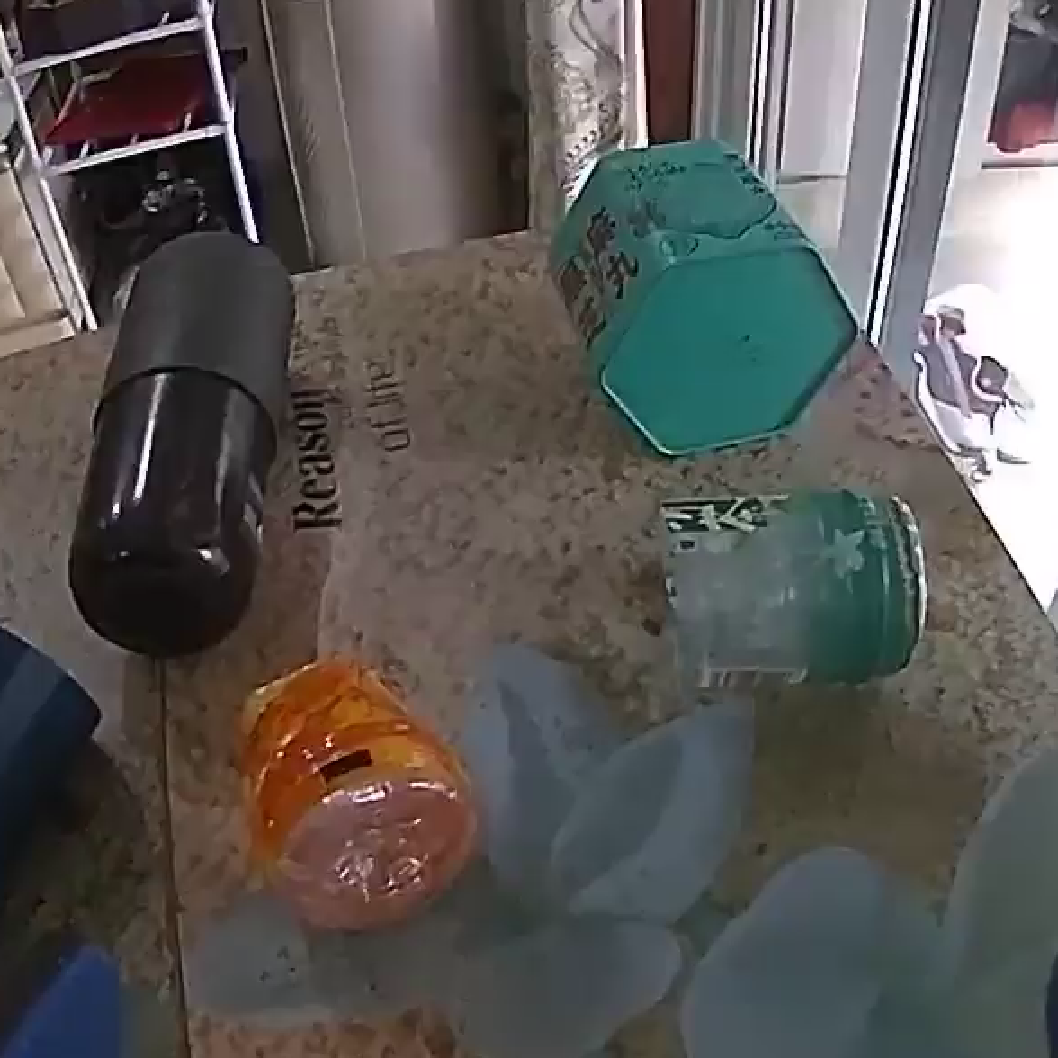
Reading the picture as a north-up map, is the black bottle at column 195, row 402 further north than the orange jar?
yes

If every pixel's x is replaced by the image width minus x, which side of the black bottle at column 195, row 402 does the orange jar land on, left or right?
left

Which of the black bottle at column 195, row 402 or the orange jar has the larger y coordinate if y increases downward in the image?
the orange jar

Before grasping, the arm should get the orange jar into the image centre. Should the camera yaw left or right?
left

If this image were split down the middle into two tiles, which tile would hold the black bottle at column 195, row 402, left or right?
left

